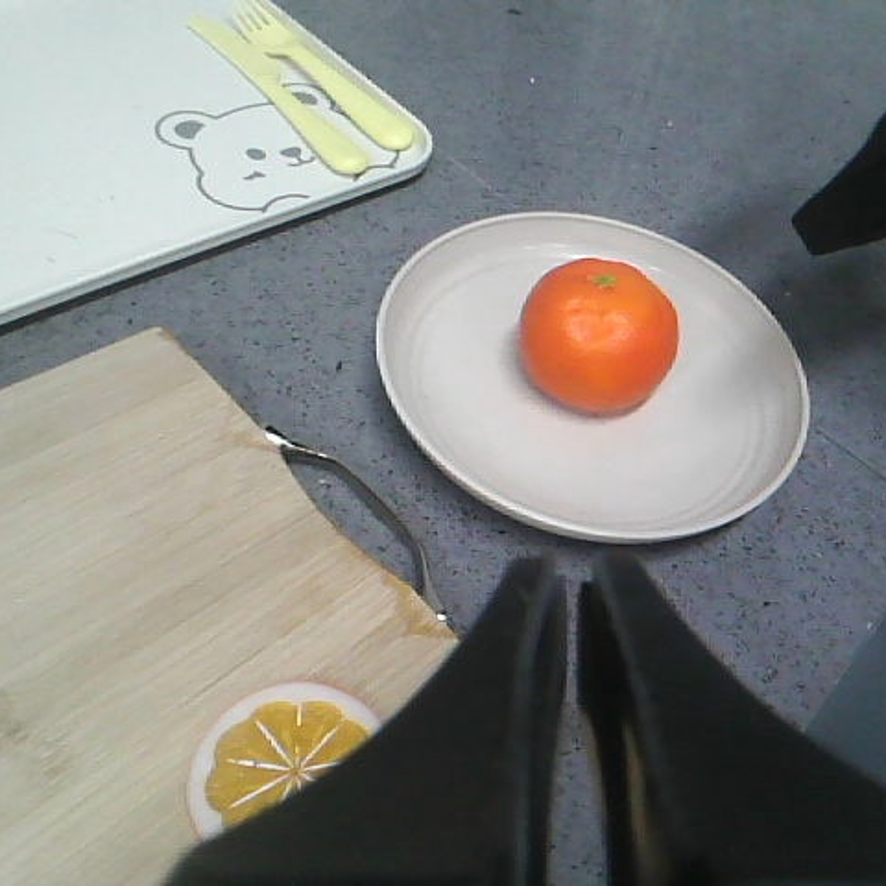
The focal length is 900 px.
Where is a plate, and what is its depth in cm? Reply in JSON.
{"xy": [680, 466], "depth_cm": 41.2}
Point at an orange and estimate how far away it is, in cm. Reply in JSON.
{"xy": [598, 327], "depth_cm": 38.6}
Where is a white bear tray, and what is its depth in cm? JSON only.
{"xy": [135, 155], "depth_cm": 46.3}
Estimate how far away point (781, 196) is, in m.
0.577
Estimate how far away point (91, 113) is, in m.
0.477
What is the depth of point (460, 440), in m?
0.391
